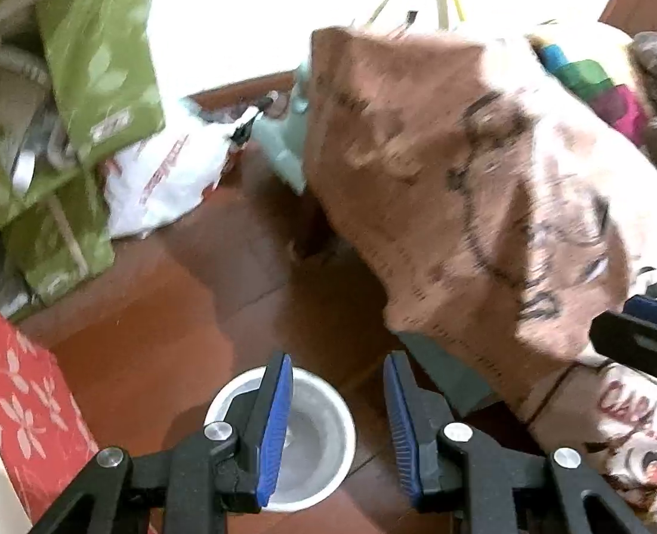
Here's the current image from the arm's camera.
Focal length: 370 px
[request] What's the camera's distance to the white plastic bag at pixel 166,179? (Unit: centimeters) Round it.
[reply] 67 centimeters
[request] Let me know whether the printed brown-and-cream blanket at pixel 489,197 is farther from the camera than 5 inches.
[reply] yes
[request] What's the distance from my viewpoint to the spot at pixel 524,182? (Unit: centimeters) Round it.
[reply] 28 centimeters
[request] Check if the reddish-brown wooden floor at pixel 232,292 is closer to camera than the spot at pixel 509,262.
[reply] no
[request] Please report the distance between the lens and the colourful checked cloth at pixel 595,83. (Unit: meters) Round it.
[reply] 0.57 meters
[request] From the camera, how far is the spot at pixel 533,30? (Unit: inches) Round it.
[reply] 25 inches
